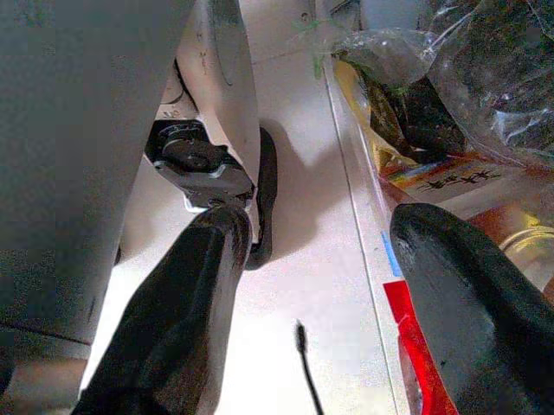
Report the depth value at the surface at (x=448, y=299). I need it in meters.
0.072 meters
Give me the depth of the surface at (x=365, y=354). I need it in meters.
0.597 meters
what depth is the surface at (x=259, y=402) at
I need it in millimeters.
632 millimeters
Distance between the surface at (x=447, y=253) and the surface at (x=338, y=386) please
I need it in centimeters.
62.6 centimeters
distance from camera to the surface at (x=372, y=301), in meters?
0.582 meters
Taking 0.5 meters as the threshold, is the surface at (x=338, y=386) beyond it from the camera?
Yes
